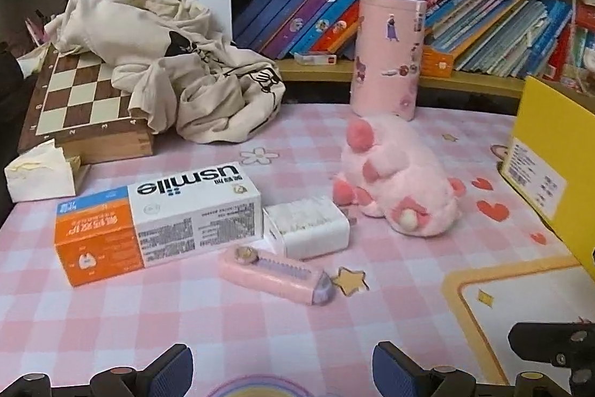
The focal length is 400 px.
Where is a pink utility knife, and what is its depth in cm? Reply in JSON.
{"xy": [248, 267], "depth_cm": 25.5}
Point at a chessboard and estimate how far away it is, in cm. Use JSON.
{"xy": [74, 106], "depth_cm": 36.3}
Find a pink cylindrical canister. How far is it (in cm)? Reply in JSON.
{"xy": [388, 48], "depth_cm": 41.6}
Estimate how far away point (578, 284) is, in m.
0.266
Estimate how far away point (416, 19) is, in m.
0.394
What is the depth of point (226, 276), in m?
0.263
